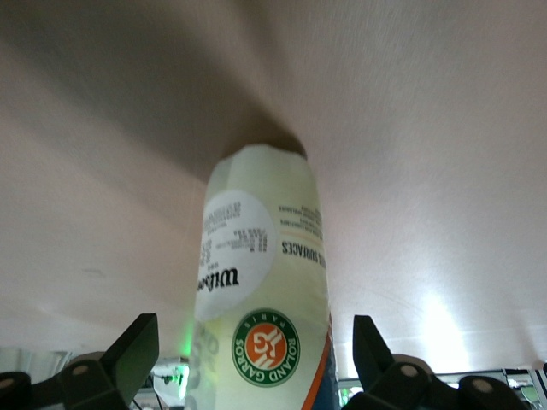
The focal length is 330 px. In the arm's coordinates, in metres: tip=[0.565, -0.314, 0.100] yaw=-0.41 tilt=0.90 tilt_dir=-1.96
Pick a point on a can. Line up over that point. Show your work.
Can: pixel (261, 316)
Spot straight below the gripper: (255, 166)
Error right in the picture ≈ 0.004 m
Error up in the picture ≈ 0.024 m, after correcting for the viewing angle (in raw pixels, the point is below the landing spot)
Picture right, in the arm's axes = (cos(yaw), sin(yaw)) = (cos(-0.41), sin(-0.41)) = (0.917, -0.399)
Picture up, in the arm's axes = (-sin(yaw), cos(yaw)) = (0.399, 0.917)
Move = error right * picture right + error up * picture up = 0.004 * (0.917, -0.399) + 0.024 * (0.399, 0.917) = (0.013, 0.020) m
Goal = tip + move = (0.565, -0.314) + (0.013, 0.020) = (0.578, -0.294) m
Distance to move = sqrt(0.013^2 + 0.020^2) = 0.024 m
Lined up already (within 0.02 m)? 0.024 >= 0.02, so no
